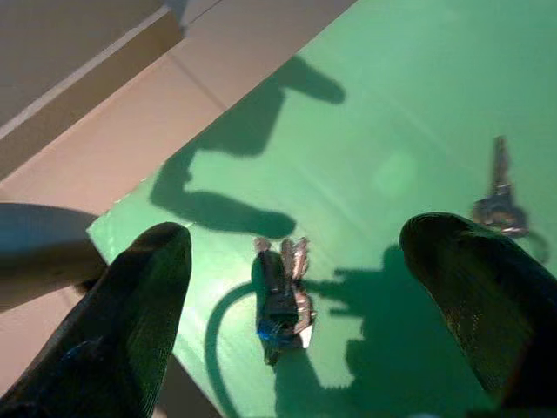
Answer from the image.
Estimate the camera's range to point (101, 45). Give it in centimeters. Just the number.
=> 79.2
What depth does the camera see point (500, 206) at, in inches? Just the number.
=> 6.8
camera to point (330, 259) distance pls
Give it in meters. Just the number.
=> 0.174
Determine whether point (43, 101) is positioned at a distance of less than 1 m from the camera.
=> yes
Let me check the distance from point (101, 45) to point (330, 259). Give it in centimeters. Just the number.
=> 84.5
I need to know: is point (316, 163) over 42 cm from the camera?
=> no
